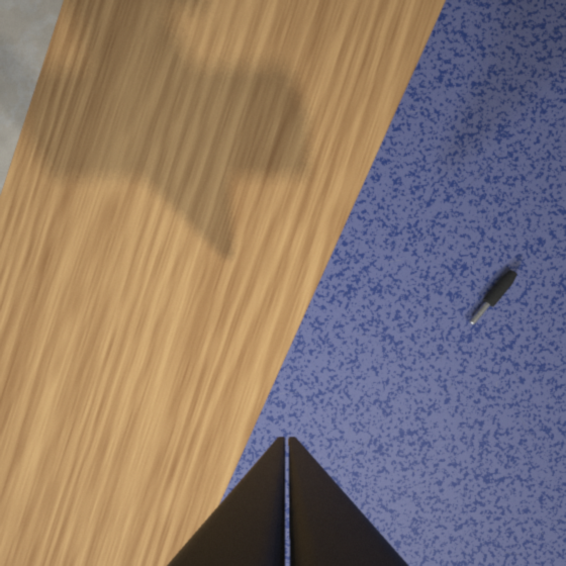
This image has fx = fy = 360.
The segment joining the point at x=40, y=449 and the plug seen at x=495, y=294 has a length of 33.0 cm.
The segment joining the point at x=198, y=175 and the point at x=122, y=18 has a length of 12.1 cm.
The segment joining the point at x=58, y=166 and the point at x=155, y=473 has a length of 22.5 cm.
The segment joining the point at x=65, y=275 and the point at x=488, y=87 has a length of 32.1 cm.
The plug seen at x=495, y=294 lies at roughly 24.3 cm from the camera.
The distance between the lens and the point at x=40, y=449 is 25.5 cm.
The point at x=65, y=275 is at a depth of 25.4 cm.
